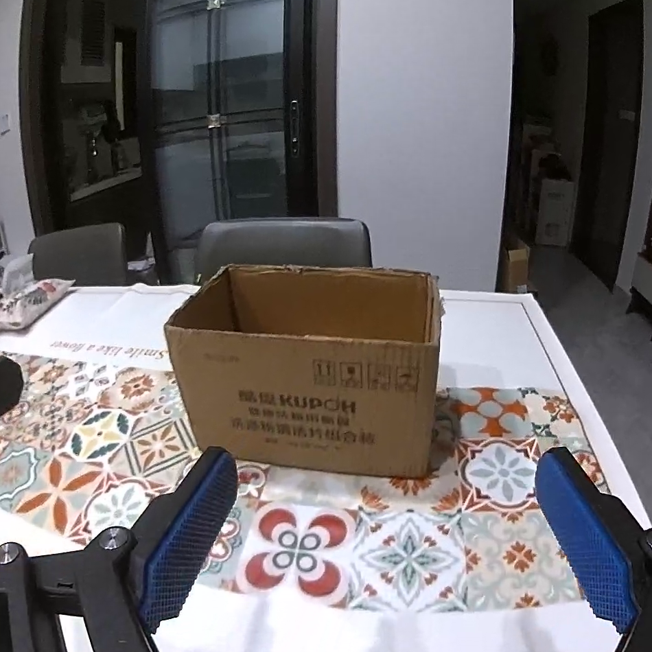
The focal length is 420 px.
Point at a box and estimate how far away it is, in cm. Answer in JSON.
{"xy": [305, 367], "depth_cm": 32.4}
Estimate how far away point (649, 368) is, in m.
1.815
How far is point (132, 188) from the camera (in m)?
2.288
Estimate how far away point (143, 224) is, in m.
2.446
